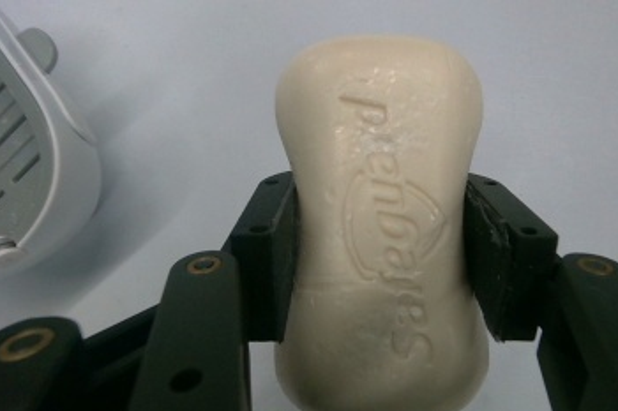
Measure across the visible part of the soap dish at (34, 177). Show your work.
True size ≈ 8.9 cm
Edge pixels: (40, 30), (40, 261)
Size in the image = 261 - 30 = 231 px
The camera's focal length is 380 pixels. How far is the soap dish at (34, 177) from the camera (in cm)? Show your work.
Distance from the camera = focal length * true size / size in the image = 380 * 8.9 / 231 = 14.6 cm
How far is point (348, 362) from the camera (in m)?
0.09
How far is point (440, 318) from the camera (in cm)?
8.9
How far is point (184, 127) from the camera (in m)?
0.19
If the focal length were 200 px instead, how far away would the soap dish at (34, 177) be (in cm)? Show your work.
Distance from the camera = focal length * true size / size in the image = 200 * 8.9 / 231 = 7.7 cm
